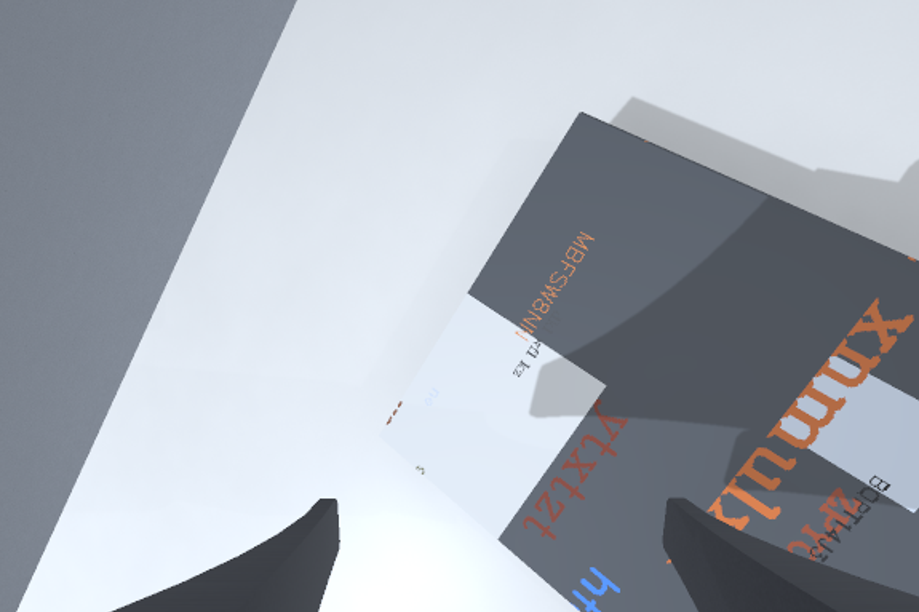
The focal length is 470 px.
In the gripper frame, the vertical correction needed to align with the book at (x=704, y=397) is 2.3 centimeters up.
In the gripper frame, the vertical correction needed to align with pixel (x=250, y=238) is 7.0 centimeters up.
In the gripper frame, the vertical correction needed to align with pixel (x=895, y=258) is 6.1 centimeters up.
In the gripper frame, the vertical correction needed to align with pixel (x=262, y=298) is 4.3 centimeters up.
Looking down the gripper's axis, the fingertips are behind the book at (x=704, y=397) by 2.5 centimeters.
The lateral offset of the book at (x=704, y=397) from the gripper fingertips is 5.8 centimeters to the right.
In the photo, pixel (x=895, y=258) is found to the right of the gripper.
